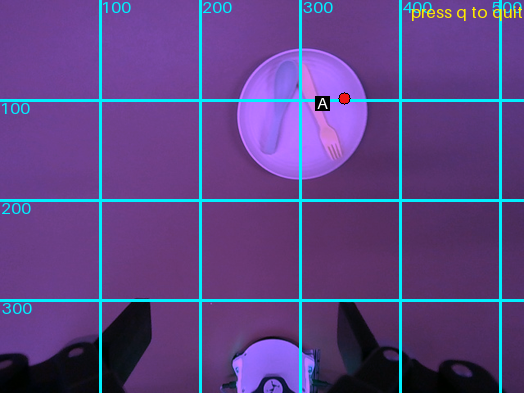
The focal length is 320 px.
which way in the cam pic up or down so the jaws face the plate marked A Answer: Up
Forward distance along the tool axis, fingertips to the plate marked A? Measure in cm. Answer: Approximately 35.1 centimetres
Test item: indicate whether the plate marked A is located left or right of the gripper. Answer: Right
